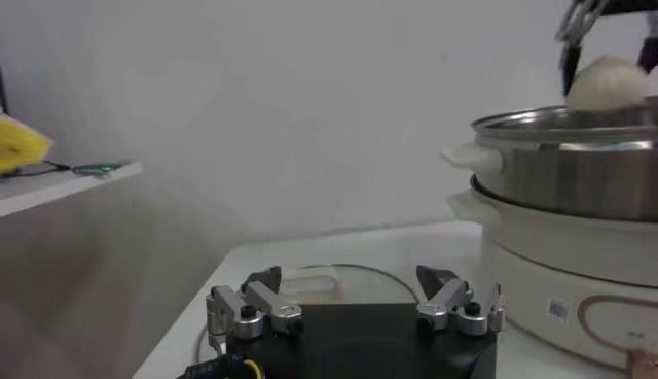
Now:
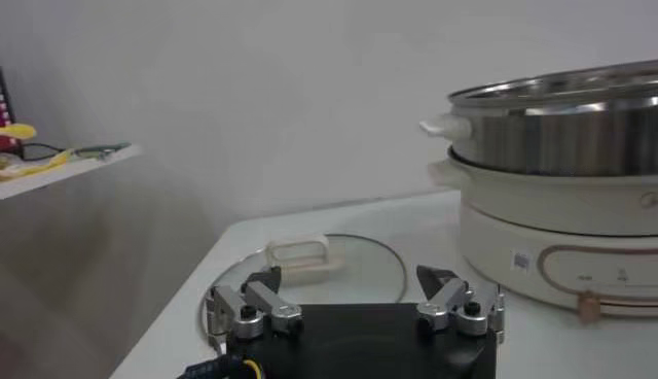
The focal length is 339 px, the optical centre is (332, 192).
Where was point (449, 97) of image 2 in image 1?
[474, 124]
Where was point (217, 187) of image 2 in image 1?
[220, 209]
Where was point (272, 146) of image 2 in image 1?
[280, 168]
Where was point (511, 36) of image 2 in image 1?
[530, 63]
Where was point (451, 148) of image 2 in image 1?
[475, 179]
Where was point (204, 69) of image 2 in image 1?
[212, 87]
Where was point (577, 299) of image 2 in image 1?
[626, 358]
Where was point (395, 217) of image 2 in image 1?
[407, 247]
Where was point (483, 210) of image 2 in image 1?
[512, 249]
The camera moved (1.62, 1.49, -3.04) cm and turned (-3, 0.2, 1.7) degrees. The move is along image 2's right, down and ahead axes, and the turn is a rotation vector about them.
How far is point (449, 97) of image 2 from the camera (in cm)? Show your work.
In image 1: (474, 124)
Lens distortion: small
Corrected for the turn = (474, 124) rotated by (3, -0.2, -1.7) degrees = (472, 101)
Shift in x = 472 - 449 = 23 px
Pixels from centre = 472 - 332 = 140 px
Depth = (focal length * move right - pixels from centre * move ahead) / shift = (339 * 1.62 - 140 * (-3.04)) / 23 = (549.18 - (-425.6)) / 23 = 974.78 / 23 = 42.4 cm
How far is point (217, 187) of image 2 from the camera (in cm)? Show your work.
In image 1: (220, 209)
Lens distortion: small
Corrected for the turn = (220, 209) rotated by (3, -0.2, -1.7) degrees = (219, 195)
Shift in y = 195 - 187 = 8 px, too small to triangulate
Depth by eye ~ 76.3 cm
